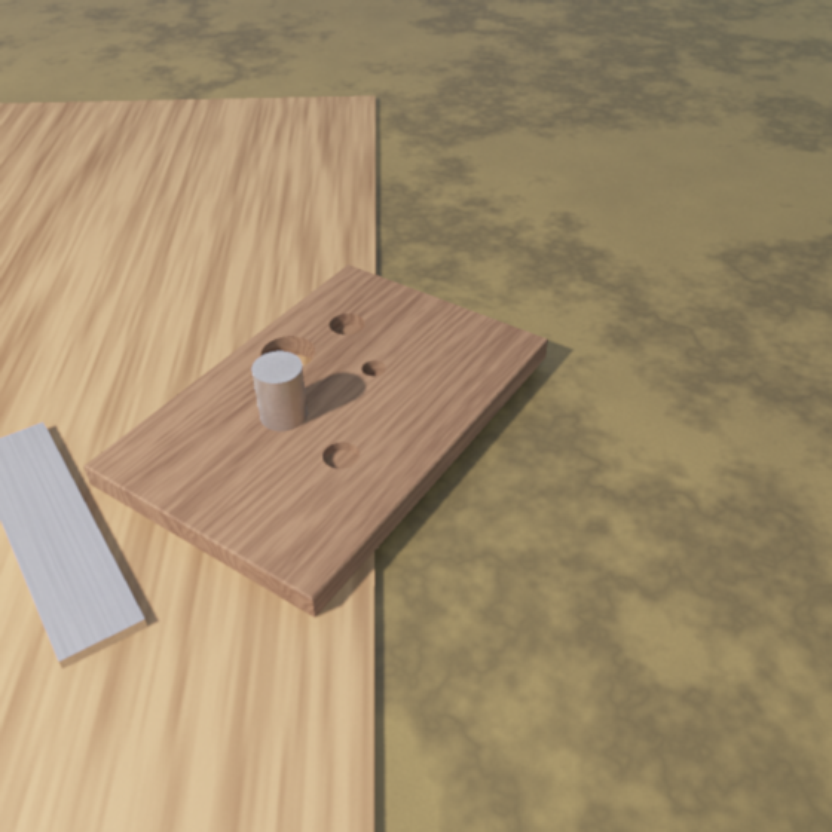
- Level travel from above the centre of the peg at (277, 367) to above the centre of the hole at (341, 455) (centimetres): 2.6
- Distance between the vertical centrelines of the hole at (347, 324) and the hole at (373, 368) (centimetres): 2.7
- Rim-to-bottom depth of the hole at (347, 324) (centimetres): 0.5
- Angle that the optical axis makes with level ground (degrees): 43
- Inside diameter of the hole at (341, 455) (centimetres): 1.1
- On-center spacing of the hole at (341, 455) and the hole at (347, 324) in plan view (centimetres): 6.6
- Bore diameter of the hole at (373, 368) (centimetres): 0.9
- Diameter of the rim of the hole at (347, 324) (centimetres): 1.3
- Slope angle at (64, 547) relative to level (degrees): 0
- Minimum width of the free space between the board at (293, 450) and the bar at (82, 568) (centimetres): 0.4
